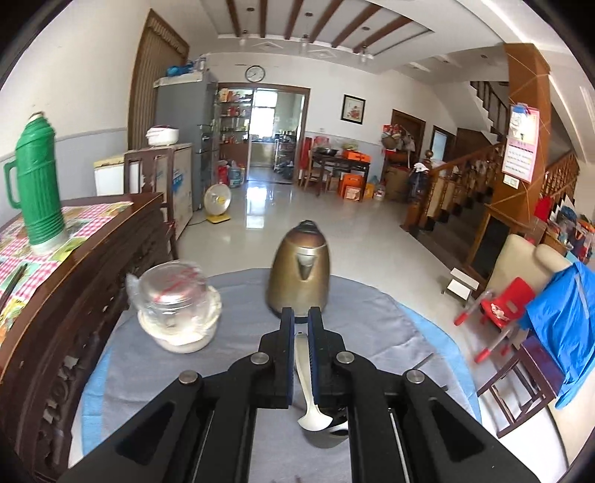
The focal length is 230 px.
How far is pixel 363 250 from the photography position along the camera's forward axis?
2286 millimetres

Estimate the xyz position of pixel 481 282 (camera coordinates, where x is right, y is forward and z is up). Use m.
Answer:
(1.721, 1.608, -0.259)

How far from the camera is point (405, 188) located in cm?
413.0

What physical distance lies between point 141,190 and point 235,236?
111.9 centimetres

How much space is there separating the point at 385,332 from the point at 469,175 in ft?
11.133

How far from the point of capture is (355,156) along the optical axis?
3592 mm

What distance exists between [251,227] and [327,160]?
2166mm

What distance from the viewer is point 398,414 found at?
6.0 cm

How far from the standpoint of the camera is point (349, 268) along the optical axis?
1945 mm

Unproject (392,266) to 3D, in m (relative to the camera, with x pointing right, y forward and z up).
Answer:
(0.925, 2.060, -0.117)

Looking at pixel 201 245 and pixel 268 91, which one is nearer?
pixel 201 245

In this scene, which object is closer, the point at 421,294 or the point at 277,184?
the point at 421,294

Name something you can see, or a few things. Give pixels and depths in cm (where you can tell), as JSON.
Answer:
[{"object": "green thermos", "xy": [35, 181]}, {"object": "brass kettle", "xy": [299, 275], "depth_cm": 47.3}, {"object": "dark wooden sideboard", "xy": [93, 267]}, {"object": "white spoon", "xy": [307, 386]}, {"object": "white bowl", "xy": [182, 345], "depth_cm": 36.0}]

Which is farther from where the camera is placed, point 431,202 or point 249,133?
point 249,133

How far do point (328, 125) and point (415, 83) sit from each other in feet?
7.653

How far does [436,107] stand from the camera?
366.3 cm

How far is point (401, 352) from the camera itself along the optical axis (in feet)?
1.534

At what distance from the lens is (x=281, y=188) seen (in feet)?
13.211
